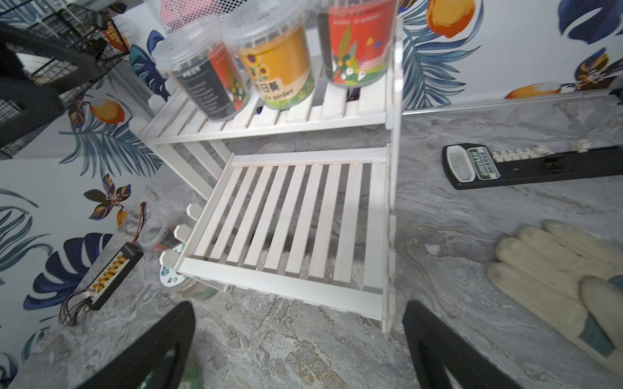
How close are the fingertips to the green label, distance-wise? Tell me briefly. It's 45 centimetres.
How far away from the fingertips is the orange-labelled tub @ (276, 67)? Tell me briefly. 16 centimetres, roughly.
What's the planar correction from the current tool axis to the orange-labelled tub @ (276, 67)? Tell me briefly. You'd move 2 centimetres left and 9 centimetres up.
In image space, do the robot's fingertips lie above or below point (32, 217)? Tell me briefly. The robot's fingertips appear below point (32, 217) in the frame.
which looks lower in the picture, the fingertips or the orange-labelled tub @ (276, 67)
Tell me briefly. In the picture, the fingertips appear lower than the orange-labelled tub @ (276, 67).
